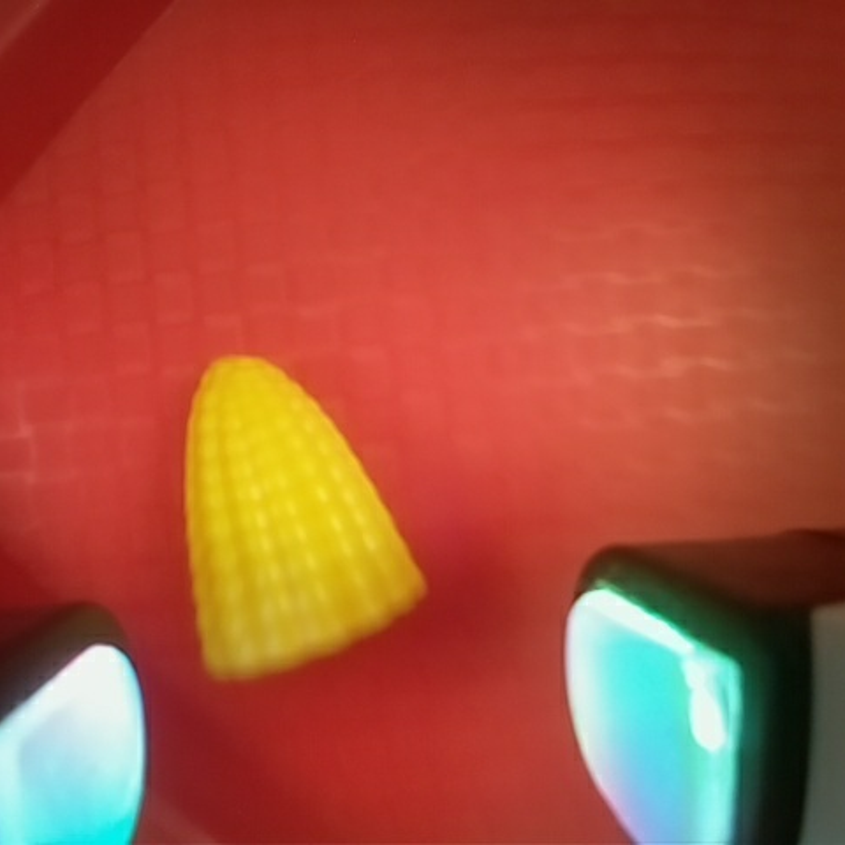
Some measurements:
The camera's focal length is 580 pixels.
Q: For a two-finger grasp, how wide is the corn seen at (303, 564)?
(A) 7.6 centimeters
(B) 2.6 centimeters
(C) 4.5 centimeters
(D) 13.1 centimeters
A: B
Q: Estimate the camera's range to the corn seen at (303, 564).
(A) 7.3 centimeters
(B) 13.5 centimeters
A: A
